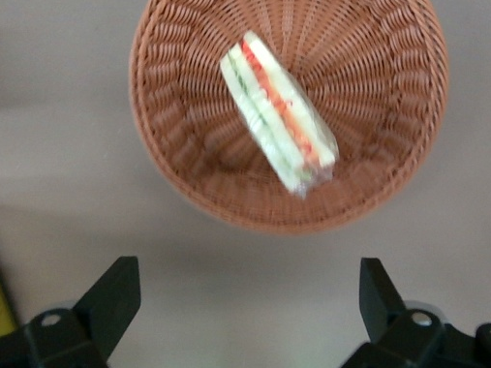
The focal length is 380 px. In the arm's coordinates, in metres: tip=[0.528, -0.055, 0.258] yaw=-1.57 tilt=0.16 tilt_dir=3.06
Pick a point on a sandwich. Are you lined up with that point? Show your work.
Sandwich: pixel (278, 113)
Spot straight below the gripper: (266, 149)
Gap right in the image ~ 0.010 m
Gap up in the image ~ 0.026 m
Image right, in the arm's axes = (cos(yaw), sin(yaw)) = (cos(-1.57), sin(-1.57)) = (0.001, -1.000)
Image up, in the arm's axes = (-sin(yaw), cos(yaw)) = (1.000, 0.001)
Move = gap right * image right + gap up * image up = 0.010 * (0.001, -1.000) + 0.026 * (1.000, 0.001) = (0.026, -0.010) m
Goal = tip + move = (0.528, -0.055) + (0.026, -0.010) = (0.554, -0.065) m
Length of the move = sqrt(0.026**2 + (-0.010)**2) = 0.028 m
Lined up (within 0.02 m)? 0.028 >= 0.02, so no
